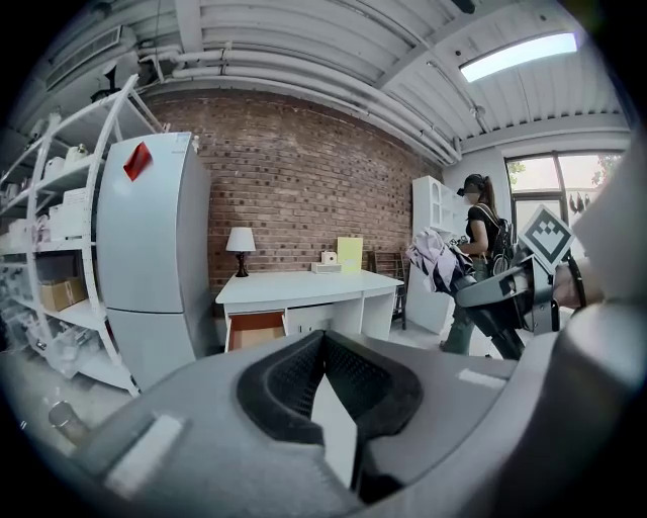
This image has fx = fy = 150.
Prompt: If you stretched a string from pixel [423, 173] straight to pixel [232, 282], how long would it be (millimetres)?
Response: It comes to 2852 mm.

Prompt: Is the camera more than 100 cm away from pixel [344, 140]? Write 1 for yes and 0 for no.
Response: 1

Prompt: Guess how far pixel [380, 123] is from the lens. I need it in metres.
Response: Its depth is about 1.506 m.

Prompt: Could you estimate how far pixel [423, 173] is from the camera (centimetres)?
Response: About 198.3 cm from the camera.

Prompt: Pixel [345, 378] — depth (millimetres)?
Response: Estimated at 80 mm.

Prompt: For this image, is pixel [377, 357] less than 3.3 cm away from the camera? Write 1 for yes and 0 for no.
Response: 0

